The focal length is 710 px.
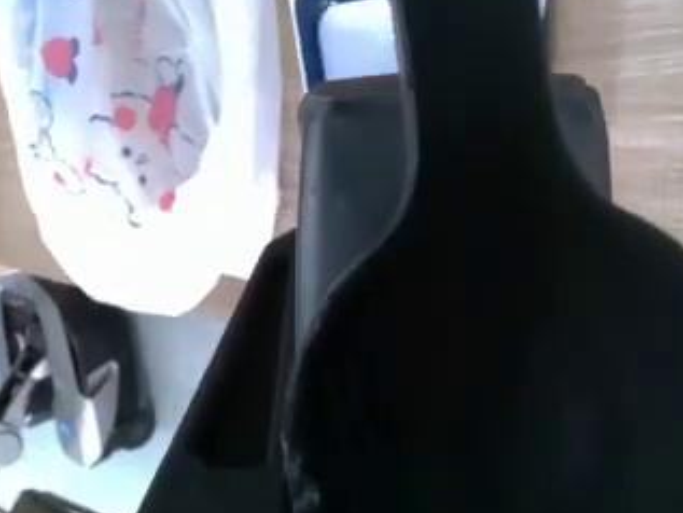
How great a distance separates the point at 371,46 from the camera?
29.1cm

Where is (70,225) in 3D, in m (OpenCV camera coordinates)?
(-0.152, -0.017, 0.403)

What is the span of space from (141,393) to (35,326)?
33.3 cm

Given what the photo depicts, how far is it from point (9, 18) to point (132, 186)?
0.131 m

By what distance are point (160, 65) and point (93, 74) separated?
0.045 m

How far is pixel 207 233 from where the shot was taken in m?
0.404

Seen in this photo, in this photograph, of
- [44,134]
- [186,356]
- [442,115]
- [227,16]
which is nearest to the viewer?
[442,115]

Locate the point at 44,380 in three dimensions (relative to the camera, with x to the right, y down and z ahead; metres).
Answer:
(-0.804, 0.338, 1.918)

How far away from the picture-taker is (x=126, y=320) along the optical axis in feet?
6.325

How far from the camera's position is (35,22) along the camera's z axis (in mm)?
472

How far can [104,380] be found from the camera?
6.115ft

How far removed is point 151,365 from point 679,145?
5.918 feet

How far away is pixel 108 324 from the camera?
6.207ft

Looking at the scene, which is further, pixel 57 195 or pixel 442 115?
pixel 57 195

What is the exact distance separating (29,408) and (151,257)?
181.9 centimetres

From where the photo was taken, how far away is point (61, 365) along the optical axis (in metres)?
1.850

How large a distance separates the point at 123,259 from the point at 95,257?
0.018 metres

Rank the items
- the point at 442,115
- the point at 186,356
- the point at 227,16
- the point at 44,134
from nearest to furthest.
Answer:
the point at 442,115 < the point at 227,16 < the point at 44,134 < the point at 186,356

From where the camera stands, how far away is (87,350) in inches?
72.47

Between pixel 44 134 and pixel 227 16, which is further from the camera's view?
pixel 44 134

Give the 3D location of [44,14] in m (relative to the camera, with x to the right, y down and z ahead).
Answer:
(-0.195, -0.159, 0.475)

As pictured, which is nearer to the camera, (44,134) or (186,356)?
(44,134)

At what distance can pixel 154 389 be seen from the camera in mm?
1934
